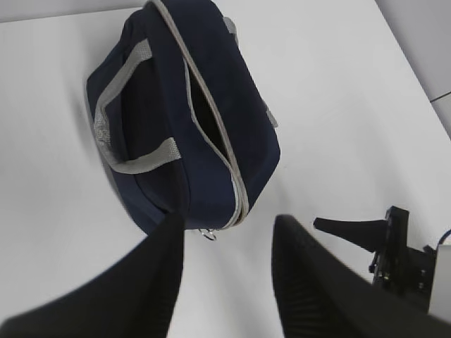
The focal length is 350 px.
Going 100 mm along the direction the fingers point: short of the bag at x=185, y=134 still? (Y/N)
Y
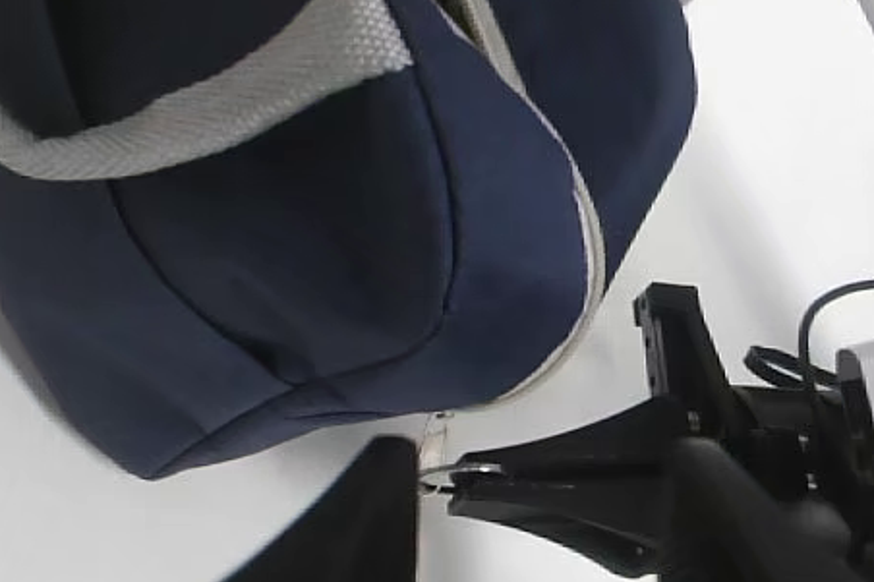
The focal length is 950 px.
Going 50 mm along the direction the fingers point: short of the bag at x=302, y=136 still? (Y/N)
Y
